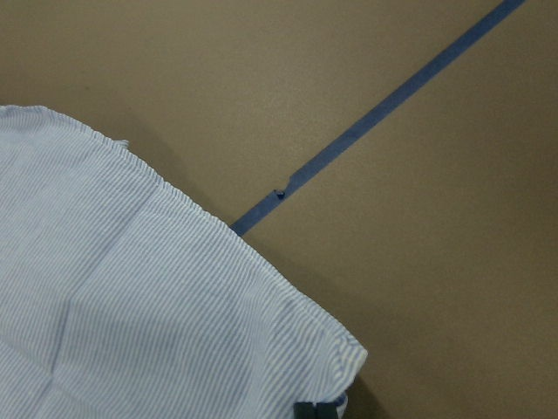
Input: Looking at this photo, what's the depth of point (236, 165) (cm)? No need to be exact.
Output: Roughly 25 cm
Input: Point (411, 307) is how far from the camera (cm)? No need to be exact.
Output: Roughly 19 cm
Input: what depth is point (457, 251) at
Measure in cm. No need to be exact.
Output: Roughly 20 cm
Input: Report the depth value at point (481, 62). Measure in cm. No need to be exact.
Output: Roughly 24 cm
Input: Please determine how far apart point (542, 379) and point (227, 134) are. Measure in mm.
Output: Roughly 213 mm
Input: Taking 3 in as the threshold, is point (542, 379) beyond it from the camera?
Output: Yes
